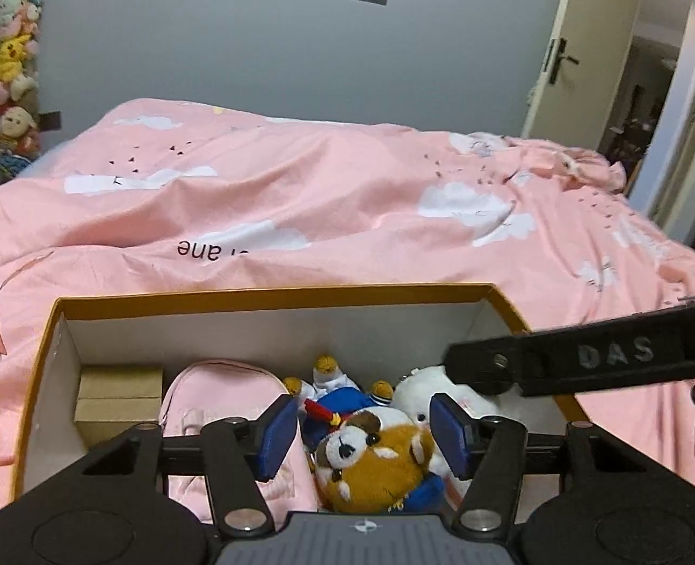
What's the camera depth reading for pixel (598, 517)? Report lengths in metres. Just the number.
=> 0.049
Quick one: depth of pixel (608, 307)? Report lengths in metres. Just the number.
=> 0.468
what is distance of pixel (212, 61) to the camera
Report lengths in metres. Just the number.
=> 1.512
From where the camera stands, is pixel (661, 243) or pixel (443, 82) closer?
=> pixel (661, 243)
Depth estimate for pixel (258, 21), please. Report lengths in metres. Just the number.
=> 1.464
What's the range from the camera to pixel (492, 508)? Report lengths in metres. Just the number.
=> 0.059
